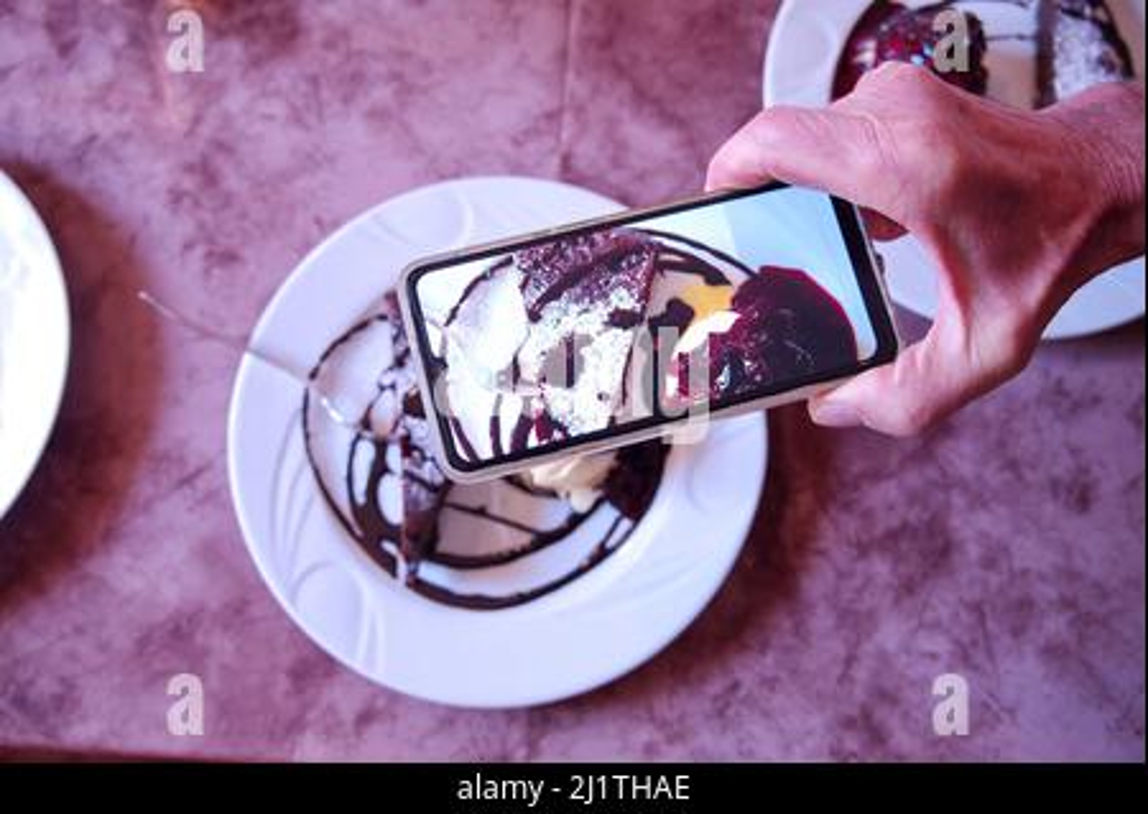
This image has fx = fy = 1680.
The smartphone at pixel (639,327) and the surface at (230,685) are 25.9 cm apart.
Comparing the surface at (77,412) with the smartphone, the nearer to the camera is the smartphone.
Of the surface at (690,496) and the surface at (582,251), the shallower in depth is the surface at (582,251).
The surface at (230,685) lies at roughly 72.1 cm from the camera.
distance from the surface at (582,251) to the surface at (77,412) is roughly 25.8 cm
